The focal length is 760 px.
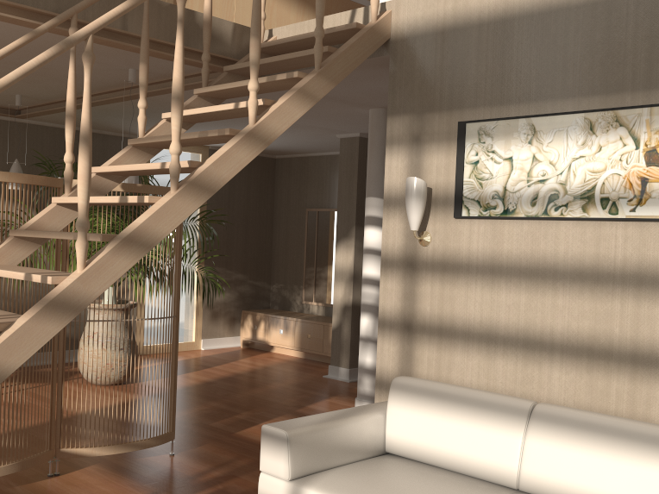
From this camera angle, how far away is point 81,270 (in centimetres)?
295

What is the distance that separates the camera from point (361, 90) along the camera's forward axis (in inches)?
208

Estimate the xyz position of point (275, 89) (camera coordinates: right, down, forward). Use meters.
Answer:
(-0.29, -0.86, 4.16)

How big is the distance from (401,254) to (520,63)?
45.5 inches

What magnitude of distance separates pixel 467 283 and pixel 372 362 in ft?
7.35

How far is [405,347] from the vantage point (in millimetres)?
4109

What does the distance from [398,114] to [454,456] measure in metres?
1.86

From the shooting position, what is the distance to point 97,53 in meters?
4.79

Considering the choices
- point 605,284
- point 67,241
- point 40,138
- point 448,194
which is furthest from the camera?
point 40,138

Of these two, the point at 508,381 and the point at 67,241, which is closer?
the point at 508,381

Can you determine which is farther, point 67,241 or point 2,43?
point 2,43

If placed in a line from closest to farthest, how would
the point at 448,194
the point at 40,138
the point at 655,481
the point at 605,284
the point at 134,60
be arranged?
the point at 655,481
the point at 605,284
the point at 448,194
the point at 134,60
the point at 40,138

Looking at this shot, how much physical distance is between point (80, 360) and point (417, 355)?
12.1ft

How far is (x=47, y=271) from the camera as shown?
3.27 meters

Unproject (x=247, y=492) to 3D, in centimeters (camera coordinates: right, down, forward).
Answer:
(-44, 131, 407)

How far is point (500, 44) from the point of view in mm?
3752

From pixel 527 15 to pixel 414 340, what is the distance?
1.72m

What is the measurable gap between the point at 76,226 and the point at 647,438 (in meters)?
2.28

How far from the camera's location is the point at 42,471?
4.27 m

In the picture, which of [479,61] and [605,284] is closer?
[605,284]

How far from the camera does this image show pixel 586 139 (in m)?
3.43

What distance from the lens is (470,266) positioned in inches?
151

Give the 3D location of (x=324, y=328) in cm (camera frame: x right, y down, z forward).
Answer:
(-5, 89, 834)
